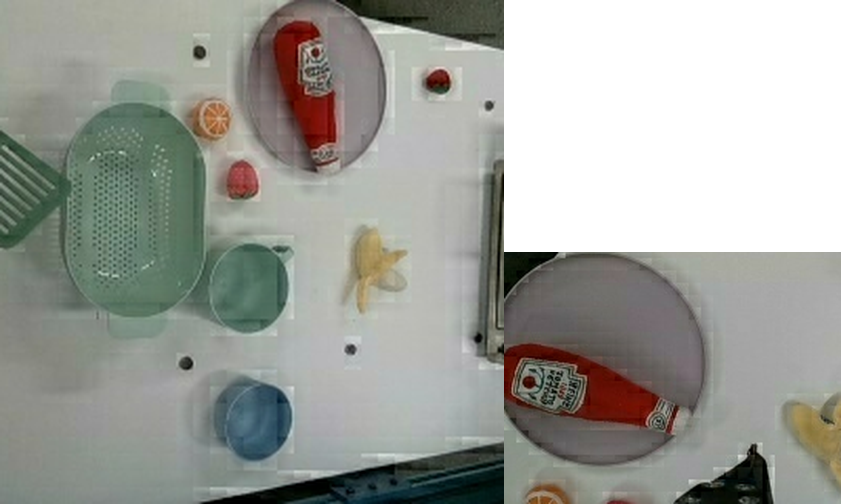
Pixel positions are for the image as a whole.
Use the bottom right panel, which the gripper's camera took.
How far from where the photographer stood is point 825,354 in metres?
0.564

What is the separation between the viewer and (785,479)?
1.853ft

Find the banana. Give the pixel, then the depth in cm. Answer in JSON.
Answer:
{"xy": [832, 435], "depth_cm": 55.3}

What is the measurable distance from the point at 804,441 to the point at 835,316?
16.0cm

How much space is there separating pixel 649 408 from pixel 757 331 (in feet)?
0.527

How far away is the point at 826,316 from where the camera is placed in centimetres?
56.5

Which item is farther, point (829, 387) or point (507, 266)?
point (507, 266)

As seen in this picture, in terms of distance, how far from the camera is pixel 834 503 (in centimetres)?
55.5

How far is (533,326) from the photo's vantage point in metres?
0.585

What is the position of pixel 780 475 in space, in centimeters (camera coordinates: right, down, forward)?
(13.1, 11.9, 56.6)

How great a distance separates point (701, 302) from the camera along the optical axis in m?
0.589

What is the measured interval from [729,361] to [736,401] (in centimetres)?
5.0

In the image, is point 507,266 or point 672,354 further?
point 507,266

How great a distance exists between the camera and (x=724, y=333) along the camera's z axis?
58.4cm

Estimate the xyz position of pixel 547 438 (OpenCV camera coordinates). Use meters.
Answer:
(-0.148, 0.073, 0.598)

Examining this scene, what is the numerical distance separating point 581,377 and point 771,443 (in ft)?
0.773

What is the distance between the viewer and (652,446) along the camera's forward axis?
0.584 meters
